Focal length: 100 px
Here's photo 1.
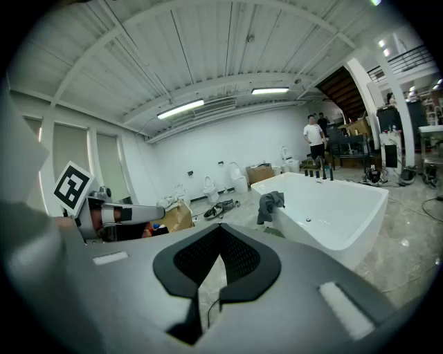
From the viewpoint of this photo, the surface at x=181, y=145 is 3.4 m away.
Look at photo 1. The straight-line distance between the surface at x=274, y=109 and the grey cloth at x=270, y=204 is 4.1 m.
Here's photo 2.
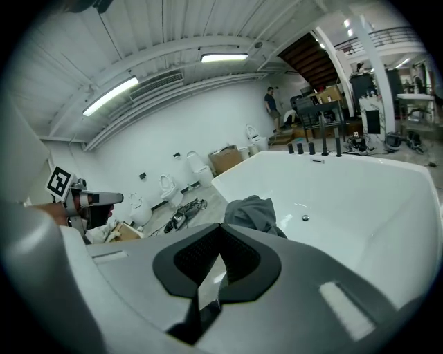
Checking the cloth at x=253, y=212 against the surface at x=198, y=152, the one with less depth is the cloth at x=253, y=212.
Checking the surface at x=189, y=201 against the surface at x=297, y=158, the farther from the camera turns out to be the surface at x=189, y=201.
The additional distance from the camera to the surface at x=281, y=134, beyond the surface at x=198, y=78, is 0.7 m.
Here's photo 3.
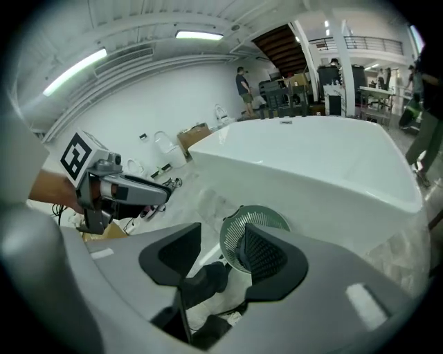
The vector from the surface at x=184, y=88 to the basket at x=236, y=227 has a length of 3.5 m.
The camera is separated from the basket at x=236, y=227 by 0.6 m.
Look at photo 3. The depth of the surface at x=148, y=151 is 2.3 m.
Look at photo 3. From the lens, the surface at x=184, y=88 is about 2.4 m away.
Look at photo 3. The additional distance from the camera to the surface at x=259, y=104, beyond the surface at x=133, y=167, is 1.5 m.
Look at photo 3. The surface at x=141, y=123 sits 2.0 m from the camera.
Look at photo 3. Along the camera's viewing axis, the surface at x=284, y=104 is 2.4 m out.
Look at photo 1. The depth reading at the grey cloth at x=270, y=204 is 0.8 m.
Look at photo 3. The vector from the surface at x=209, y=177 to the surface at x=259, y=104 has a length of 3.9 m.
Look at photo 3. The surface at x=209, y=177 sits 1.0 m from the camera.
